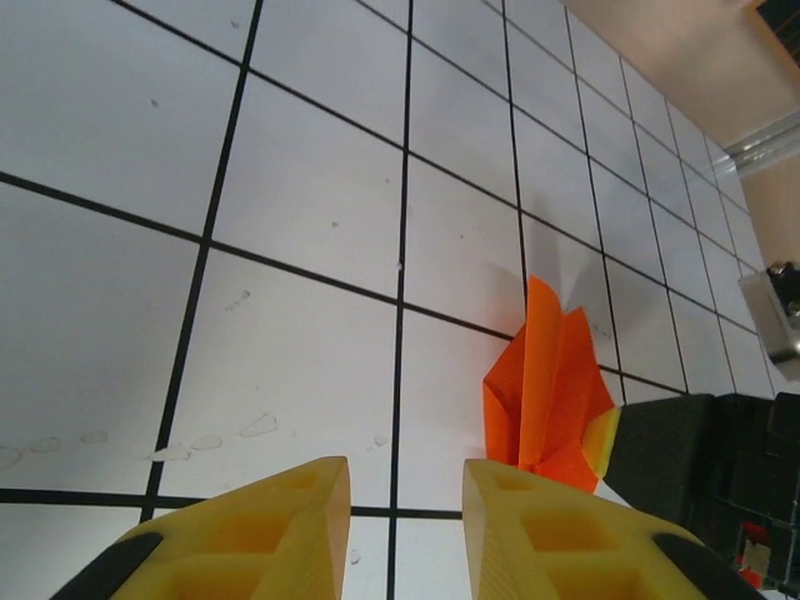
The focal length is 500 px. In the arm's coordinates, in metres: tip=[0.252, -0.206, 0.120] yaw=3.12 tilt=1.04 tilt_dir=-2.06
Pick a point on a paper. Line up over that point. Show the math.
Paper: at (549, 394)
Going straight down, the gripper lands at: (211, 498)
Error right in the picture ≈ 0.178 m
Error up in the picture ≈ 0.060 m
Picture right, in the arm's axes = (cos(yaw), sin(yaw)) = (cos(3.12), sin(3.12)) = (-1.000, 0.022)
Picture up, in the arm's axes = (-sin(yaw), cos(yaw)) = (-0.022, -1.000)
Move = error right * picture right + error up * picture up = 0.178 * (-1.000, 0.022) + 0.060 * (-0.022, -1.000) = (-0.179, -0.056) m
Target = tip + move = (0.252, -0.206) + (-0.179, -0.056) = (0.073, -0.262) m
Distance to move = sqrt((-0.179)^2 + (-0.056)^2) = 0.188 m
Lined up already (within 0.02 m)? 0.188 >= 0.02, so no
